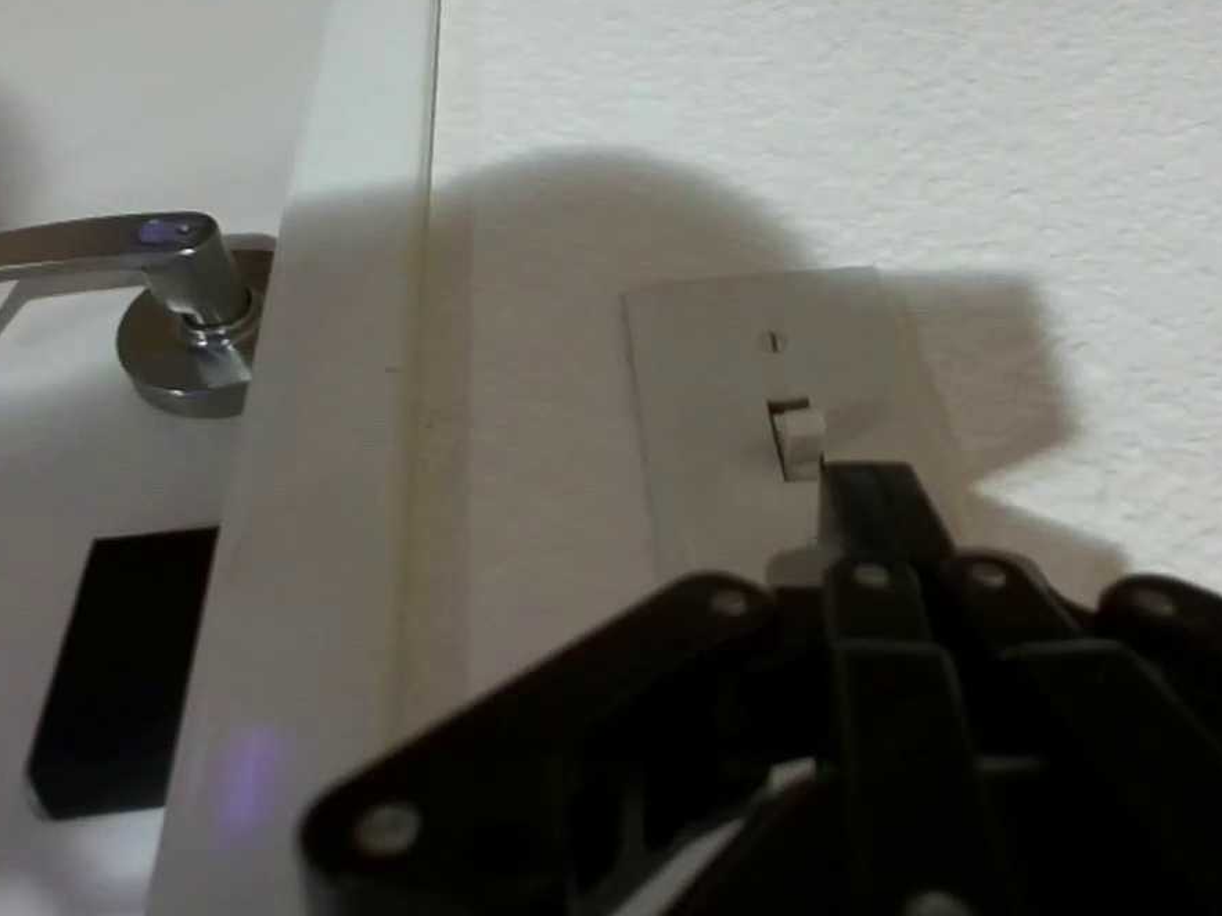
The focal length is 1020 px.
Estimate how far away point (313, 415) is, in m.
0.231
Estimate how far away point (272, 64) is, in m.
0.564
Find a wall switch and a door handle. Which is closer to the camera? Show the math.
Wall switch: pixel (775, 356), depth ≈ 25.0 cm
Door handle: pixel (190, 324), depth ≈ 43.2 cm
Compare the depths: 25.0 < 43.2
Closer to the camera: wall switch
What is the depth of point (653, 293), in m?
0.265
